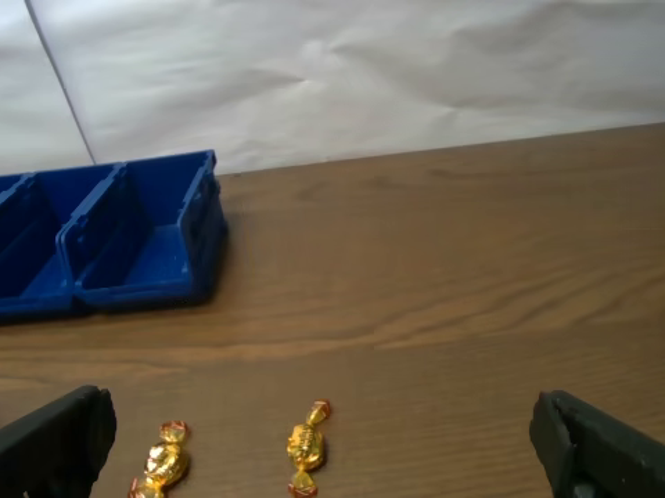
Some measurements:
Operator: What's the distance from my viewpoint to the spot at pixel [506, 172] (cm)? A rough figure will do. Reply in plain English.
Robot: From the lens, the spot at pixel [506, 172] is about 53 cm away.
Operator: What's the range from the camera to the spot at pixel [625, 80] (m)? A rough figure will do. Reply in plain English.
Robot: In camera coordinates, the spot at pixel [625, 80] has a depth of 0.56 m.
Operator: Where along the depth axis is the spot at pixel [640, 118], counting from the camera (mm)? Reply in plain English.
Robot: The spot at pixel [640, 118] sits 590 mm from the camera.
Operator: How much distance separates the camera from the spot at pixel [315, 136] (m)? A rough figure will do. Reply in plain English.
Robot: The spot at pixel [315, 136] lies at roughly 0.57 m from the camera.
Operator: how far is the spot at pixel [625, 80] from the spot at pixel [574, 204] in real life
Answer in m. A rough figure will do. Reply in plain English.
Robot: Measured in 3D, the distance from the spot at pixel [574, 204] to the spot at pixel [625, 80] is 0.22 m.
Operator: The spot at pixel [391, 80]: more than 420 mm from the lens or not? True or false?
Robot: true
